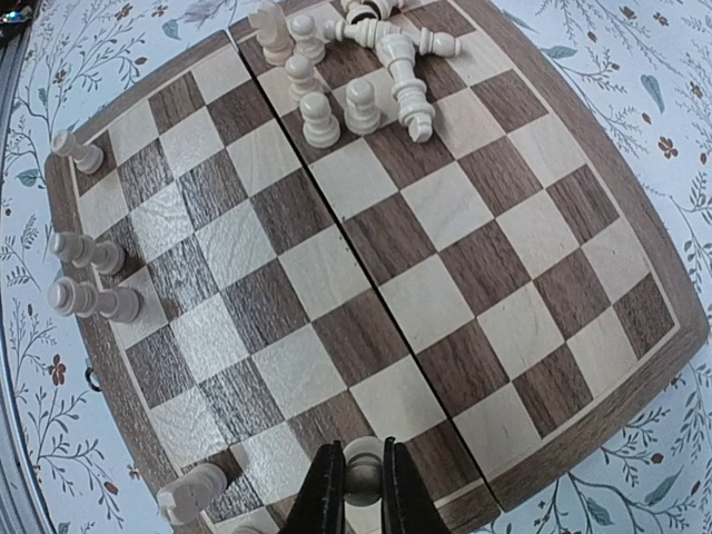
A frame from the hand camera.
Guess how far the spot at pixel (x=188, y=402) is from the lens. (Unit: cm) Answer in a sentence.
The camera is separated from the spot at pixel (x=188, y=402) by 15 centimeters.

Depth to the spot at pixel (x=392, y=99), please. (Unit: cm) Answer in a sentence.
In camera coordinates, the spot at pixel (x=392, y=99) has a depth of 17 centimeters.

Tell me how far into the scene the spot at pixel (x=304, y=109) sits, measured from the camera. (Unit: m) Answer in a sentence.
The spot at pixel (x=304, y=109) is at a depth of 0.14 meters.

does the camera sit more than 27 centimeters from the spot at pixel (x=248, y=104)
No.

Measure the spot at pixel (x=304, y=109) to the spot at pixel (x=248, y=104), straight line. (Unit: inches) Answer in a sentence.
The distance separating the spot at pixel (x=304, y=109) and the spot at pixel (x=248, y=104) is roughly 2 inches.

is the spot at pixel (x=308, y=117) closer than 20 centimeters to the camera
Yes.

